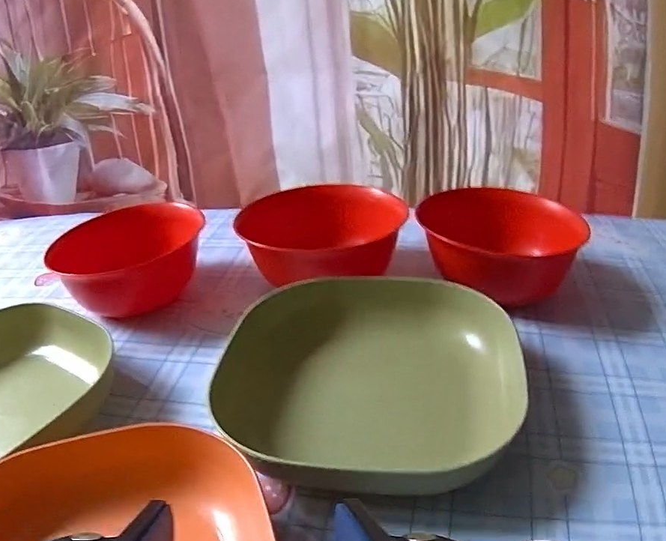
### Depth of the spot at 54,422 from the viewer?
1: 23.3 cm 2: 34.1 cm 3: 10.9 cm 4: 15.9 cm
1

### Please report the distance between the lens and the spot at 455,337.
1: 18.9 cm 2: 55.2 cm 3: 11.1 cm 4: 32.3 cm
4

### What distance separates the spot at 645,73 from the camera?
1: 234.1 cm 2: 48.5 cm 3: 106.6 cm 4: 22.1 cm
2

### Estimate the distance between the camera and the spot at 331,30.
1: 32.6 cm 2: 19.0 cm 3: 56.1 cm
3

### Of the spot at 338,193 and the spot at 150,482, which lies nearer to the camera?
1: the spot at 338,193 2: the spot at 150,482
2

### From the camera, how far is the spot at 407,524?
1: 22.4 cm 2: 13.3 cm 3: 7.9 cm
1

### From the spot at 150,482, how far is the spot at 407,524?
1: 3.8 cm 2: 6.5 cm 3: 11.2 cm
3

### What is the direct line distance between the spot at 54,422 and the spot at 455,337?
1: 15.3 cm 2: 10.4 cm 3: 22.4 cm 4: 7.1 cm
3

